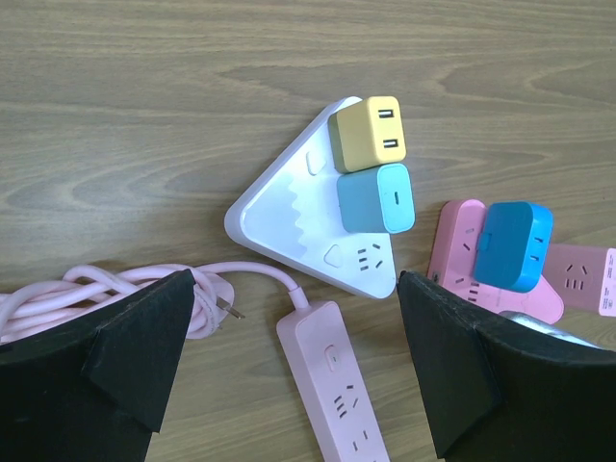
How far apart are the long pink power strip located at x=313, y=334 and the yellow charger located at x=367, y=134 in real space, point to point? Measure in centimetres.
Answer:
13.9 cm or so.
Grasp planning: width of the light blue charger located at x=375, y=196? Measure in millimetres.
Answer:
I'd say 48 mm.
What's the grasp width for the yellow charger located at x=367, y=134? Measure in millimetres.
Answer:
Probably around 48 mm.
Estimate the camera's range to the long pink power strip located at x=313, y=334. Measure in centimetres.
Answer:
Approximately 26.4 cm.
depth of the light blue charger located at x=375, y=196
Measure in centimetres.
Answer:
23.0 cm from the camera.
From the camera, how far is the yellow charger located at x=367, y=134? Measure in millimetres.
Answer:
Depth: 225 mm.
